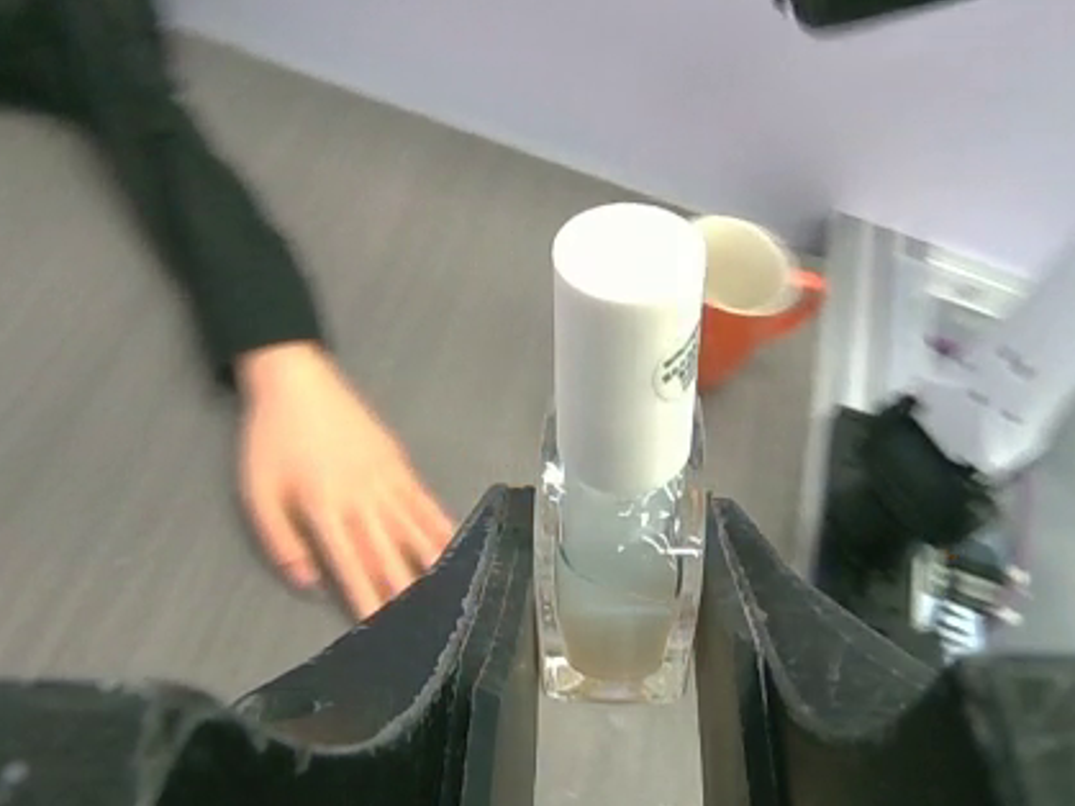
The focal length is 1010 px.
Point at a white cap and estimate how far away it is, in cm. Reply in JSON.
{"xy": [627, 263], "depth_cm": 10.0}
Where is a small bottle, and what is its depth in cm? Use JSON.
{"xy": [622, 458], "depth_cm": 11.1}
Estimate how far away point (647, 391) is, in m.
0.105
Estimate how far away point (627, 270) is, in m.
0.100
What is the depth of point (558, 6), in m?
0.745
